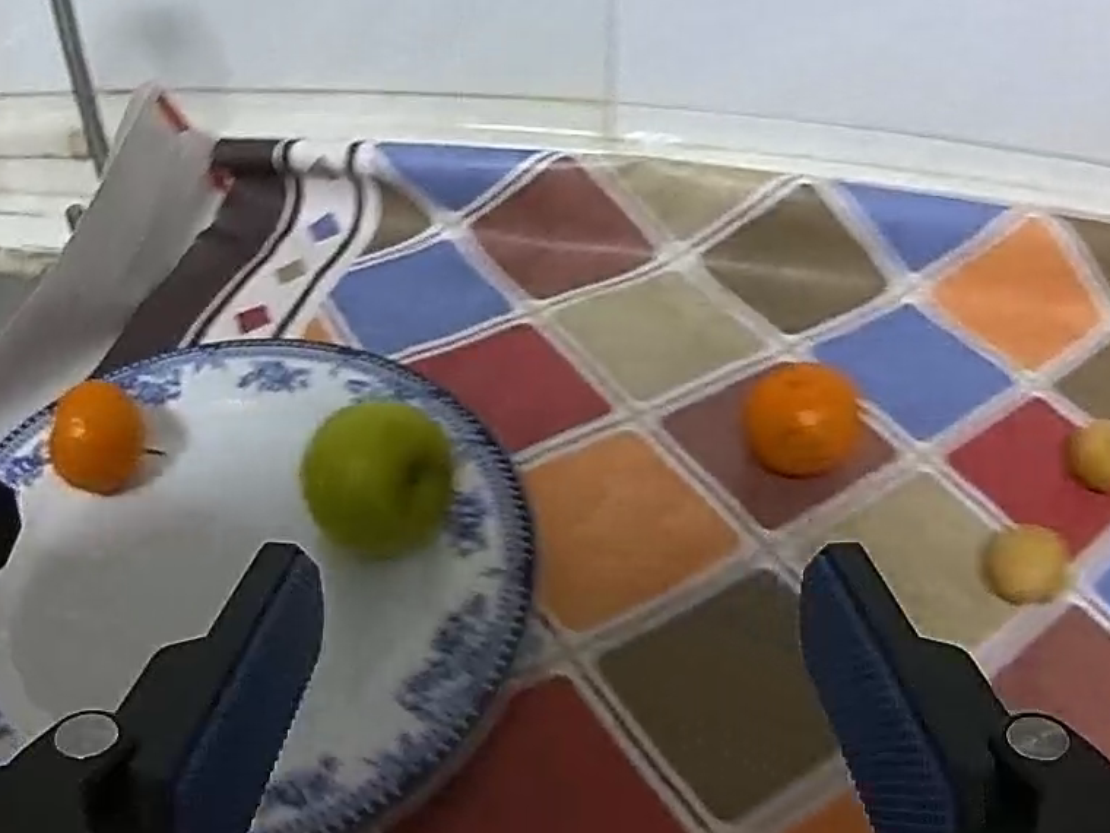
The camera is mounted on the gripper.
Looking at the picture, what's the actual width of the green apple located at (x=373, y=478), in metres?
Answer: Probably around 0.046 metres.
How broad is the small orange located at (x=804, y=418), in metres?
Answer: Something like 0.041 metres.
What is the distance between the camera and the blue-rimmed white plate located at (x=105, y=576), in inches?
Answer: 10.6 inches, roughly.
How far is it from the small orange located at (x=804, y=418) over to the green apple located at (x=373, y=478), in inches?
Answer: Roughly 5.6 inches in a straight line.
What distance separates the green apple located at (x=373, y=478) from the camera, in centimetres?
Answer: That's 25.9 centimetres.
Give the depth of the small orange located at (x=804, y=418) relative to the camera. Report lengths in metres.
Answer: It's about 0.294 metres away.
